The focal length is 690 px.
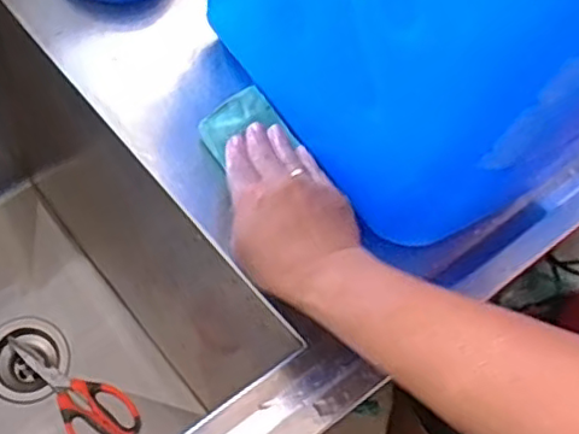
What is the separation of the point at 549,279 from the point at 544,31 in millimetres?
995

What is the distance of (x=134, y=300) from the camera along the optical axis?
89.4cm

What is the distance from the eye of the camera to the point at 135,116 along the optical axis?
23.03 inches

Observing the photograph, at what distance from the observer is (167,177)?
0.564 meters

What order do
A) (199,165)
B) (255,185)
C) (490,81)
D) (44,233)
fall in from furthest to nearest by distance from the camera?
(44,233) > (199,165) > (255,185) > (490,81)

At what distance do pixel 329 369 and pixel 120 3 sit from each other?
15.40 inches

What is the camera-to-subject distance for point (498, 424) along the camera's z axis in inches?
15.91

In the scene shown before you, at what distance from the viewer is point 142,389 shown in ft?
2.807

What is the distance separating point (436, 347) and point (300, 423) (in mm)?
117

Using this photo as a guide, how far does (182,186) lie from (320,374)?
182mm

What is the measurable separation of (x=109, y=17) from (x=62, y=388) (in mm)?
462

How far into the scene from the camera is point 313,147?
564 mm

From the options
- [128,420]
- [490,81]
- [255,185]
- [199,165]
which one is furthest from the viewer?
[128,420]

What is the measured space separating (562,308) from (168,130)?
41.0cm

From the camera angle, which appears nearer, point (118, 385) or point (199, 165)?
point (199, 165)

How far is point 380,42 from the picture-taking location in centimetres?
43.7

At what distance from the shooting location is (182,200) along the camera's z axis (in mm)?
560

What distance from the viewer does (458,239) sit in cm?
59.5

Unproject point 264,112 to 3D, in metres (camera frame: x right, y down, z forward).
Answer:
(-0.025, -0.085, 0.582)

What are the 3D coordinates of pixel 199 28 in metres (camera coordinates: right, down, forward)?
(-0.086, -0.174, 0.643)

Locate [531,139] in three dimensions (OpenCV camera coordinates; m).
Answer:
(0.125, -0.042, 0.435)

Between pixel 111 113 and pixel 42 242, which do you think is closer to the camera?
pixel 111 113

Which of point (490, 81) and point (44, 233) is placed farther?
point (44, 233)
